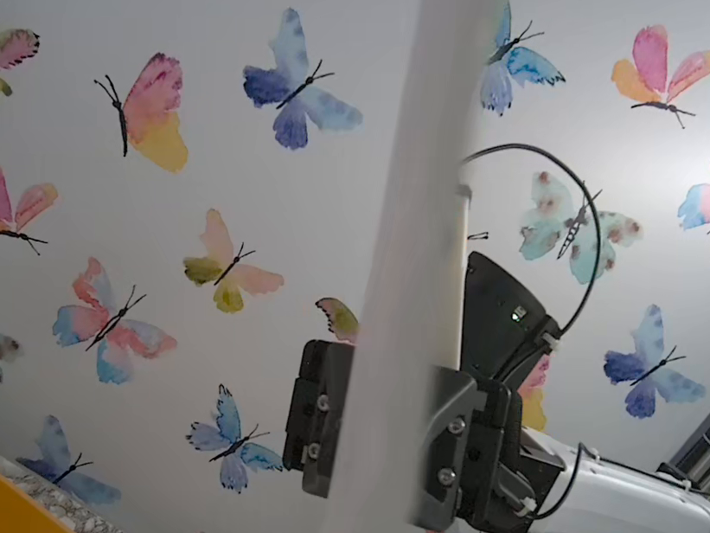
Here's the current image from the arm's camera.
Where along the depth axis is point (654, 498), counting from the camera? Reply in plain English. It's 16.2 inches away.
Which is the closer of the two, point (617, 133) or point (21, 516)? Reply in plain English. Point (21, 516), by the look of it.
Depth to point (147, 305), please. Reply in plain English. Somewhere near 27.8 inches.
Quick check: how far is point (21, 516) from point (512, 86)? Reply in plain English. Looks like 26.5 inches.
